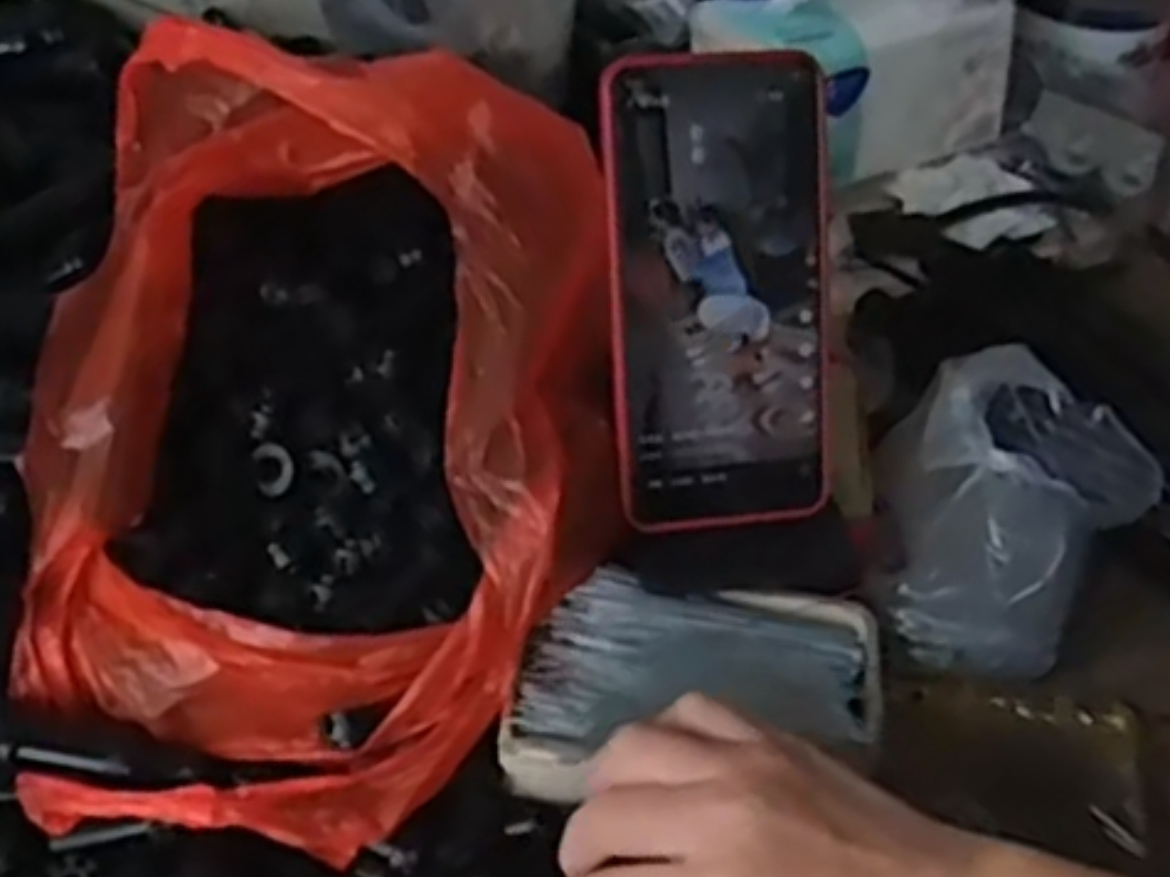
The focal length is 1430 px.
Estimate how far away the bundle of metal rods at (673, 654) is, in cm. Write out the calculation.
Endpoints: (501, 720), (881, 670)
Actual size ≈ 13.3 cm
Size in the image = √((881 − 501)² + (720 − 670)²) = 383 px
Distance = focal length × actual size / size in the image = 1430 × 13.3 / 383 = 49.7 cm
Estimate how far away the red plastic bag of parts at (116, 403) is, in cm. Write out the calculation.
Endpoints: (333, 56), (333, 867)
Actual size ≈ 27.6 cm
Size in the image = 867 − 56 = 811 px
Distance = focal length × actual size / size in the image = 1430 × 27.6 / 811 = 48.7 cm
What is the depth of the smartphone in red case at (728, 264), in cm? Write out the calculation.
Endpoints: (709, 52), (734, 526)
Actual size ≈ 16.5 cm
Size in the image = √((734 − 709)² + (526 − 52)²) = 475 px
Distance = focal length × actual size / size in the image = 1430 × 16.5 / 475 = 49.7 cm
